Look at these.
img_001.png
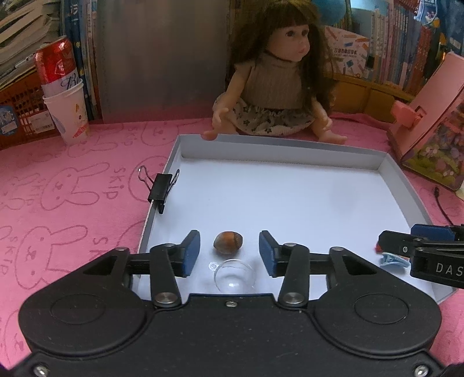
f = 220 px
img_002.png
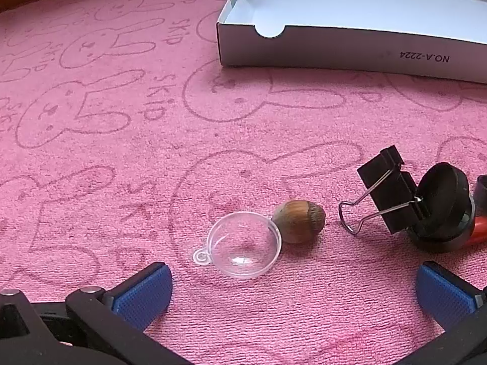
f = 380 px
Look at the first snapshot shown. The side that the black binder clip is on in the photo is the left.
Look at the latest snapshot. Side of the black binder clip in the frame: right.
